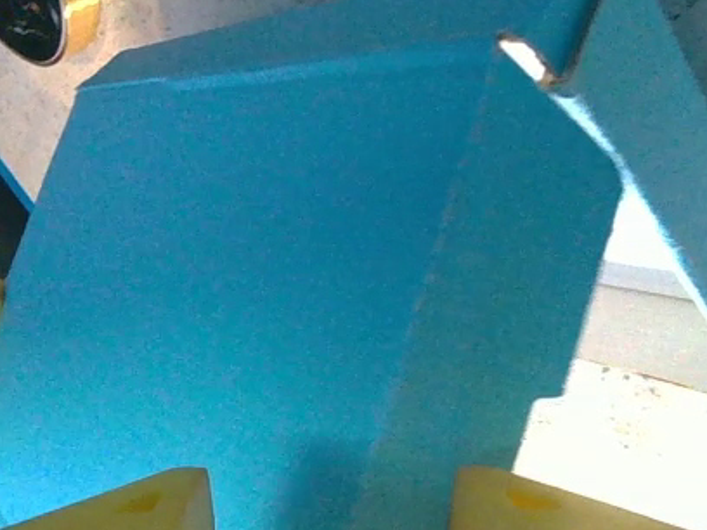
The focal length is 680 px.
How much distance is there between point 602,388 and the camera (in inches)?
10.74

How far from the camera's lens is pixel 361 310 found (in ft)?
0.327

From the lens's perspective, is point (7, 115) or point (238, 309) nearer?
point (238, 309)

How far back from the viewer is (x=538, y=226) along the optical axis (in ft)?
0.347

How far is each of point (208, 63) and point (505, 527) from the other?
127 mm

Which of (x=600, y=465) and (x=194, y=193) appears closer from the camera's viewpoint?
(x=194, y=193)

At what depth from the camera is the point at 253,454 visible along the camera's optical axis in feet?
0.353

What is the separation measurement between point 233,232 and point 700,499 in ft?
0.775

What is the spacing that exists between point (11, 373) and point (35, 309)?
0.023m

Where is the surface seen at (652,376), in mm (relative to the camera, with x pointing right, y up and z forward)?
(108, -41, 252)

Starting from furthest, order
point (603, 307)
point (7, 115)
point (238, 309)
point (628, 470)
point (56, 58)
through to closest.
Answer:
1. point (7, 115)
2. point (56, 58)
3. point (628, 470)
4. point (603, 307)
5. point (238, 309)

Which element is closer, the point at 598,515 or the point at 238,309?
the point at 598,515

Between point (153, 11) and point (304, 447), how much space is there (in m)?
0.280

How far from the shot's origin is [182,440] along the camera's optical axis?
124 millimetres

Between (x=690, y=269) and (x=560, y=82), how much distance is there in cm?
5.5

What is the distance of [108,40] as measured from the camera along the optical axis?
1.197ft

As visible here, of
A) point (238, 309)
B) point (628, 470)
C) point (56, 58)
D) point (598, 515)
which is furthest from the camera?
point (56, 58)

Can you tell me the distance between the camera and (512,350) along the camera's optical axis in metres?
0.105

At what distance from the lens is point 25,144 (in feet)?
1.834

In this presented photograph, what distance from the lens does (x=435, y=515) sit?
98mm

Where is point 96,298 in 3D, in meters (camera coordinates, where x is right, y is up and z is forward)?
(-0.066, -0.009, 0.170)

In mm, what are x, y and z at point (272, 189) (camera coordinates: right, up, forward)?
(-15, 14, 124)
